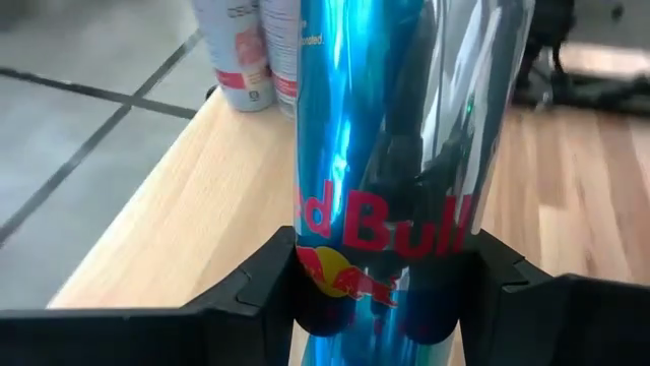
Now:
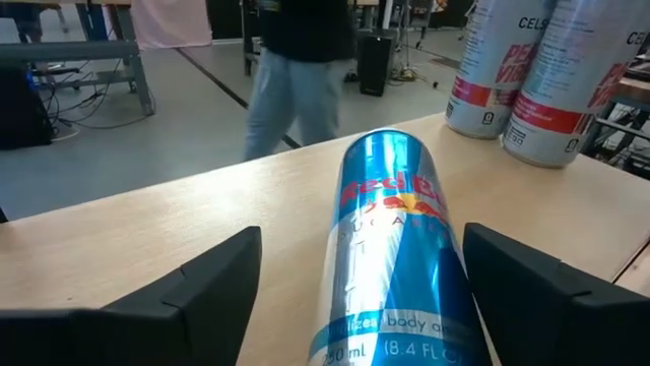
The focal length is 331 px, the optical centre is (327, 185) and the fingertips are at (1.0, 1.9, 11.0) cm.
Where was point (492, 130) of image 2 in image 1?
[263, 102]
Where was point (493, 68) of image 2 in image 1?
[232, 56]
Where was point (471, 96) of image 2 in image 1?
[232, 81]
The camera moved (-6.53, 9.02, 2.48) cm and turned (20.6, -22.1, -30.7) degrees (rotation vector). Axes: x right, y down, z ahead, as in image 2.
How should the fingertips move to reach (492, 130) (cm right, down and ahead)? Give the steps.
Match in image 1: (263, 102)
Lens distortion: small
With the camera's turn undone = (263, 102) rotated by (-20.6, 22.1, 30.7) degrees = (407, 232)
Disparity in y = 232 - 130 = 102 px
Pixels from centre = 232 - 185 = 47 px
Depth = (focal length × move down - pixels from centre × move ahead) / disparity = (331 × 9.02 - 47 × 2.48) / 102 = (2985.62 - 116.56) / 102 = 2869.06 / 102 = 28.1 cm
Right of the camera ≈ 14.2 cm
Down from the camera ≈ -4.7 cm
Offset = (right, down, depth) - fingertips = (14.2, -4.7, 28.1) - (1.0, 1.9, 11.0) = (13.2, -6.6, 17.1) cm
Between the fingers? no
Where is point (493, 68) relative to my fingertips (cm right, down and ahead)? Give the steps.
Match in image 1: (232, 56)
Lens distortion: small
With the camera's turn undone = (232, 56) rotated by (-20.6, 22.1, 30.7) degrees = (402, 183)
Disparity in y = 183 - 68 = 115 px
Pixels from centre = 183 - 185 = -2 px
Depth = (focal length × move down - pixels from centre × move ahead) / disparity = (331 × 9.02 - (-2) × 2.48) / 115 = (2985.62 - (-4.96)) / 115 = 2990.58 / 115 = 26.0 cm
Right of the camera ≈ 13.2 cm
Down from the camera ≈ -9.3 cm
Offset = (right, down, depth) - fingertips = (13.2, -9.3, 26.0) - (1.0, 1.9, 11.0) = (12.2, -11.2, 15.0) cm
Between the fingers? no
